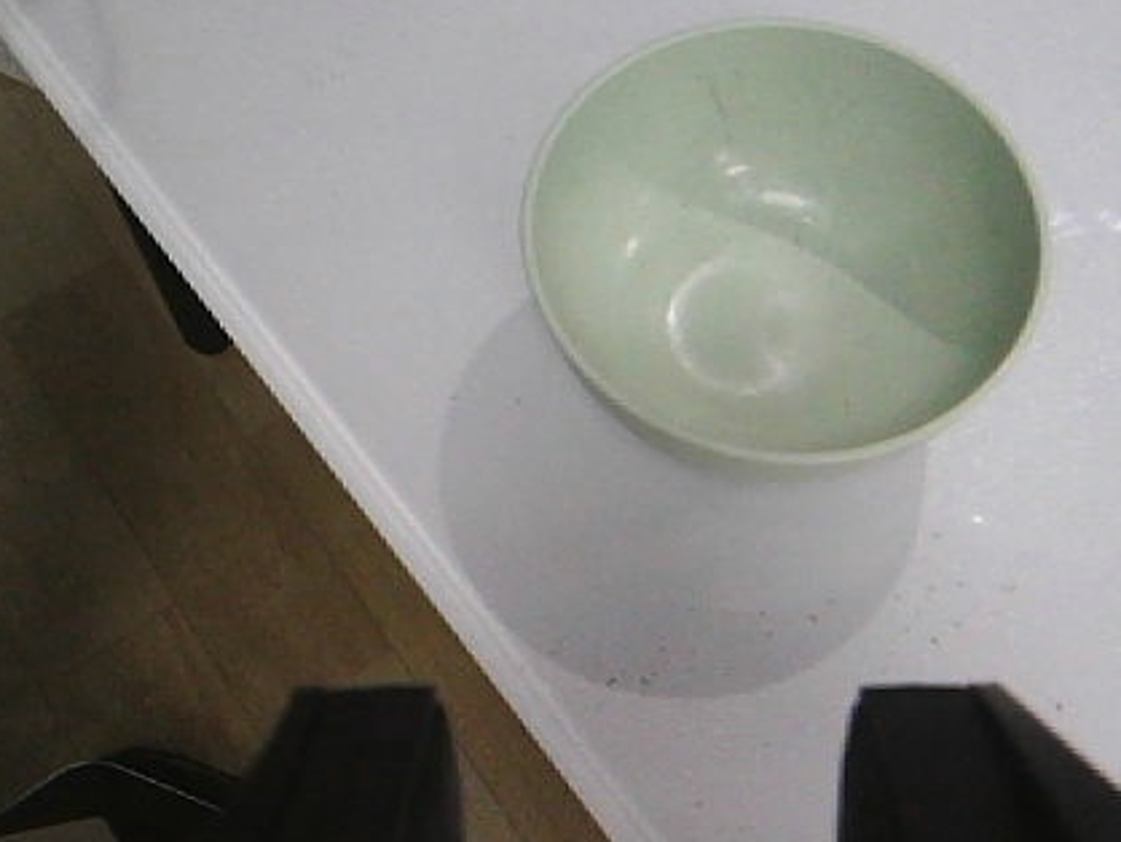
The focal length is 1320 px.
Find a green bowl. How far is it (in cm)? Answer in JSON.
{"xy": [779, 226], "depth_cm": 38.8}
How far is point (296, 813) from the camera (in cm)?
9.2
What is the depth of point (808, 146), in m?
0.38
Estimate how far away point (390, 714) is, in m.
0.10
